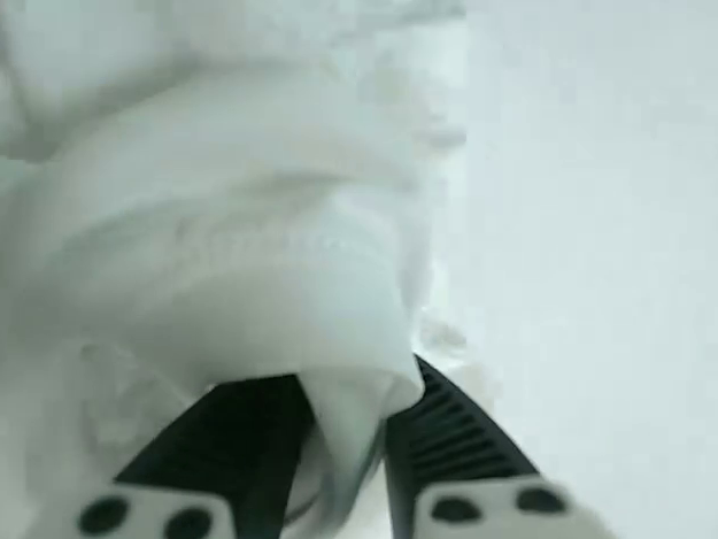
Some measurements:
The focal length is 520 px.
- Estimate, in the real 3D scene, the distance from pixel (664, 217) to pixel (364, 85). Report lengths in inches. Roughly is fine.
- My estimate is 4 in.
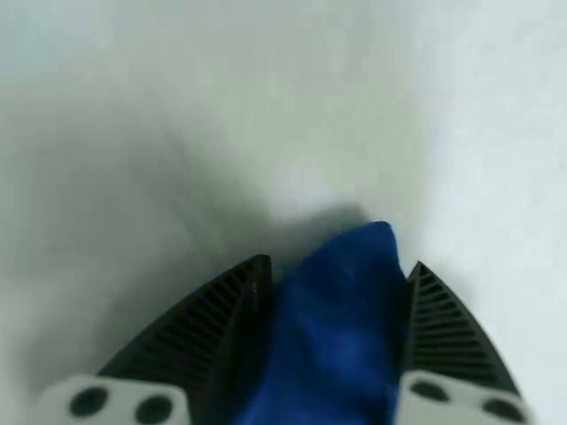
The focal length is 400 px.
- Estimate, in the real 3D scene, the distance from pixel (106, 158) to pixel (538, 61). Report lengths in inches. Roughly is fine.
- My estimate is 5 in.
